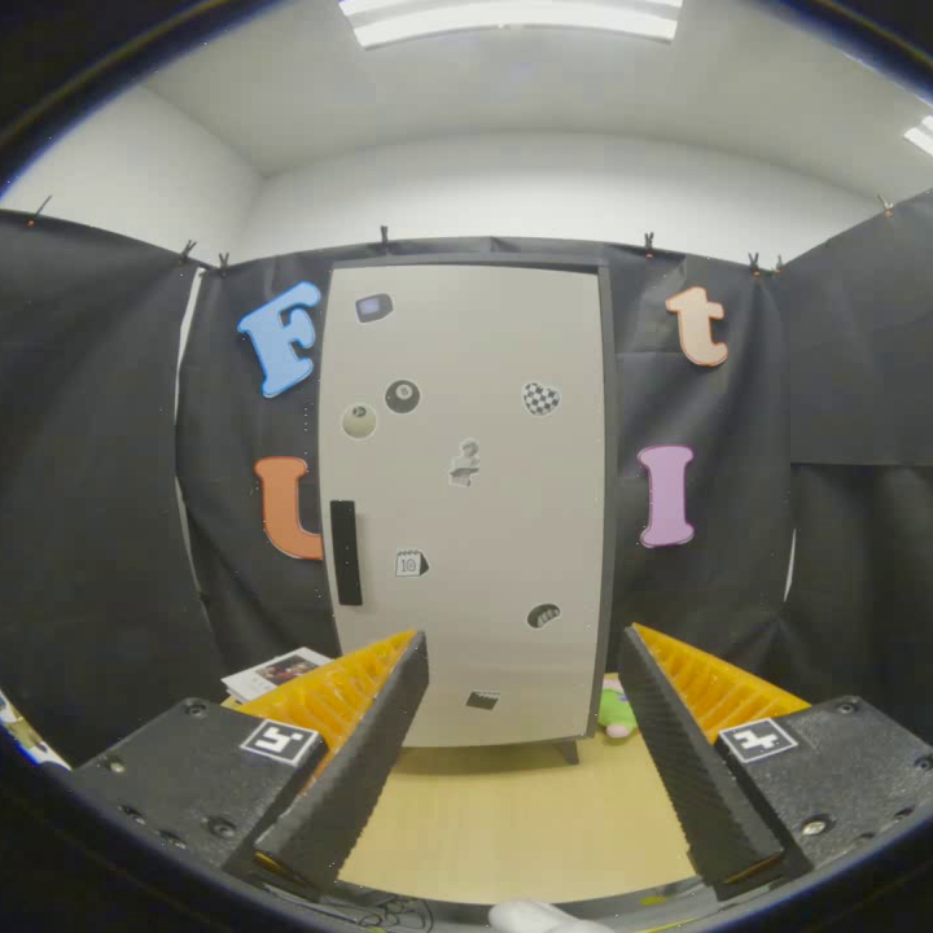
Imagine sliding the black vertical handle @ (345, 552) to where the tall pale grey shoe cabinet @ (468, 506) is: how far left/right, up/down and forward/back does it go, by the camera's axes? Use cm. Use signs: + is right and up and forward. Return JSON.
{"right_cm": 15.8, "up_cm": 6.9, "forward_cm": 2.5}
From this view, does the tall pale grey shoe cabinet @ (468, 506) appear narrower than 52 cm? Return JSON.
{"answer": true}
